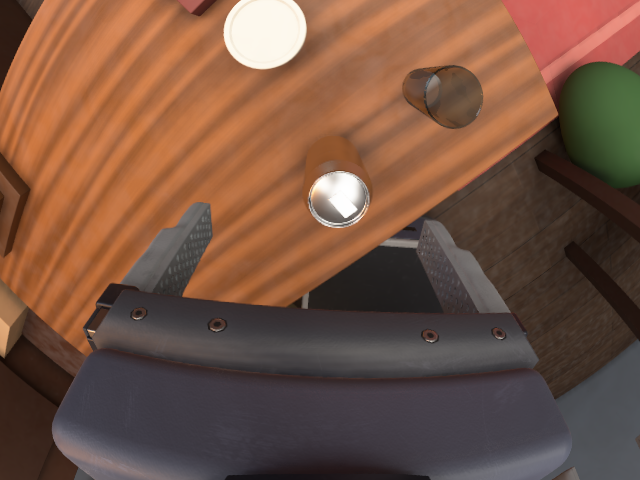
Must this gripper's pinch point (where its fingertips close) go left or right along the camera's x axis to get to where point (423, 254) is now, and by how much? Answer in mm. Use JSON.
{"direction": "right", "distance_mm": 54}

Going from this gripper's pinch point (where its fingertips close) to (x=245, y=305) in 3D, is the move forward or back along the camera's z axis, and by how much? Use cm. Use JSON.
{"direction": "back", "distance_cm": 8.8}

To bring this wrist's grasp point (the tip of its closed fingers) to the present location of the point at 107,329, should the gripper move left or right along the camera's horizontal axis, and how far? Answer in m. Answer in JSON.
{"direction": "left", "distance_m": 0.049}

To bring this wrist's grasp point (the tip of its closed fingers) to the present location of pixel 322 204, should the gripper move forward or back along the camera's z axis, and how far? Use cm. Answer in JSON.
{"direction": "forward", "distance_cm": 11.3}

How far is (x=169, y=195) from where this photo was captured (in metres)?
0.405

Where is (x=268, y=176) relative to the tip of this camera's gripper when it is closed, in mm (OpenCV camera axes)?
(-64, -74, 231)

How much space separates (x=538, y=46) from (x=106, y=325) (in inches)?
46.38

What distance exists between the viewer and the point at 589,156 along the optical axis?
26.69 inches

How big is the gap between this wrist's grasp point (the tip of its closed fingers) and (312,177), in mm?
117

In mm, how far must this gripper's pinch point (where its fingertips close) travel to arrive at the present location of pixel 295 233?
275

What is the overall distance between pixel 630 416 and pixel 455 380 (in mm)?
2882

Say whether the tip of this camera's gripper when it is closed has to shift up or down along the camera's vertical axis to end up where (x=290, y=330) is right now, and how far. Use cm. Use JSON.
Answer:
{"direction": "down", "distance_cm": 2.7}

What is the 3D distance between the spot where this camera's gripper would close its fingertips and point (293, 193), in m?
0.251

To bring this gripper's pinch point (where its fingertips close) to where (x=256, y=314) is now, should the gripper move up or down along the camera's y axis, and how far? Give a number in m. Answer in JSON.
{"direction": "down", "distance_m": 0.024}

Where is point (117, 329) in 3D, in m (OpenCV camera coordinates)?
(-0.047, 0.021, 0.063)

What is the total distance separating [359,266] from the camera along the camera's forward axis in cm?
85.6

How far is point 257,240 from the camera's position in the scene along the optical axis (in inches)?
17.41

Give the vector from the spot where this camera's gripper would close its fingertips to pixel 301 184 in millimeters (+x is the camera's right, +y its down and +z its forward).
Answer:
(-22, -64, 237)

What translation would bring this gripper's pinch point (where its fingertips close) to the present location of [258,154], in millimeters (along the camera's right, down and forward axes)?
(-74, -99, 216)

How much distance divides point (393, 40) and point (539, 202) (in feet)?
3.442
